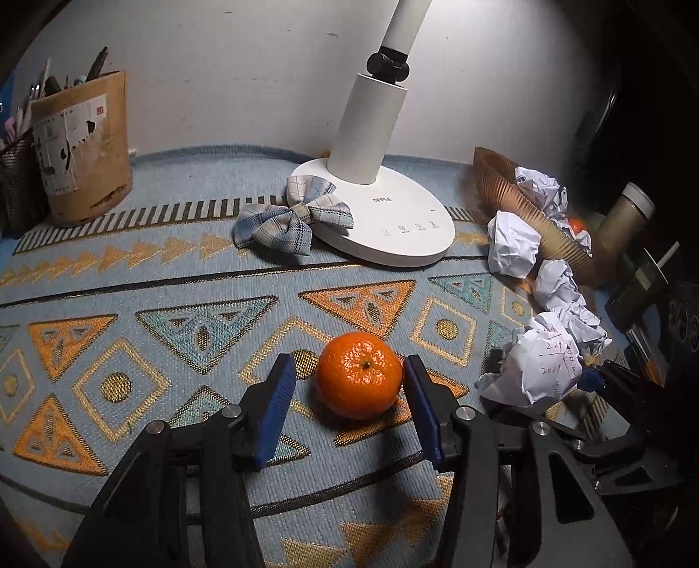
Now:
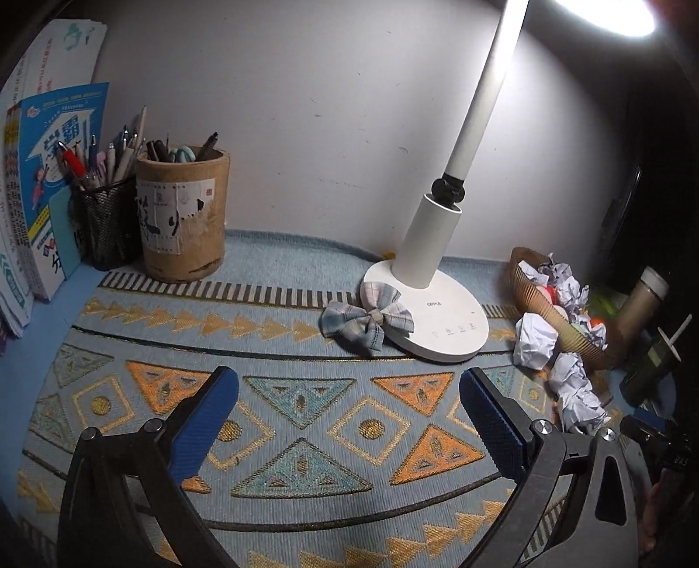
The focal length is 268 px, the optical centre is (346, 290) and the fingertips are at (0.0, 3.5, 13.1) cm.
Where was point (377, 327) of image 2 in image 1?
[302, 224]
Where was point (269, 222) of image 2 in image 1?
[181, 138]
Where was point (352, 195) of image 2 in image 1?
[274, 90]
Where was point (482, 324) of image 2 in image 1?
[446, 223]
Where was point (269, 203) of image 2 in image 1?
[179, 116]
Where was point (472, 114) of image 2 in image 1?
out of view
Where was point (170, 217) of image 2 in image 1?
[61, 150]
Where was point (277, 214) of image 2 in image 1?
[189, 126]
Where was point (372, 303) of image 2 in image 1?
[297, 198]
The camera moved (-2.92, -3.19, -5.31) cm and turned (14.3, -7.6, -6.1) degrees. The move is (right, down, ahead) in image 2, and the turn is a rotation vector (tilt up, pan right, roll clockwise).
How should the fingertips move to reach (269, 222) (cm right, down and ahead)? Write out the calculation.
In image 1: (181, 138)
Lens distortion: too large to triangulate
Depth ~ 31.1 cm
Right of the camera ~ -9.4 cm
Down from the camera ~ -8.3 cm
Offset = (right, down, depth) - fingertips = (-9.4, -8.3, 31.1) - (0.0, 3.5, 13.1) = (-9.4, -11.8, 18.0) cm
Between the fingers? no
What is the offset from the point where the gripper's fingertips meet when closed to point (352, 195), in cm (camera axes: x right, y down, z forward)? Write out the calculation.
In image 1: (274, 90)
Lens distortion: too large to triangulate
Depth ~ 30.7 cm
Right of the camera ~ 0.7 cm
Down from the camera ~ -11.4 cm
Offset = (right, down, depth) - fingertips = (0.7, -11.4, 30.7) - (0.0, 3.5, 13.1) = (0.7, -14.9, 17.6) cm
Between the fingers? no
